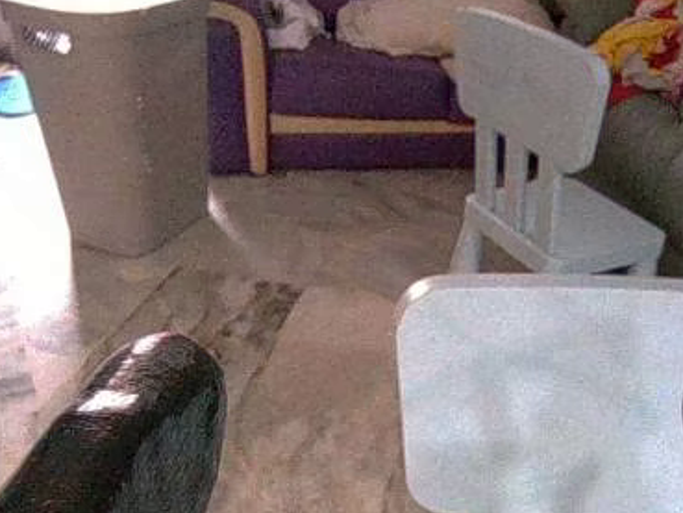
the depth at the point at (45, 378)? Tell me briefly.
It's 1.347 meters away.
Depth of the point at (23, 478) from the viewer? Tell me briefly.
Around 0.071 meters.
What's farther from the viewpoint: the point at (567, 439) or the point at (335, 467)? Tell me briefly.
The point at (335, 467) is more distant.
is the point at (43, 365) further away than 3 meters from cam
no
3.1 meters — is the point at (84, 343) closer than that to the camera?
yes
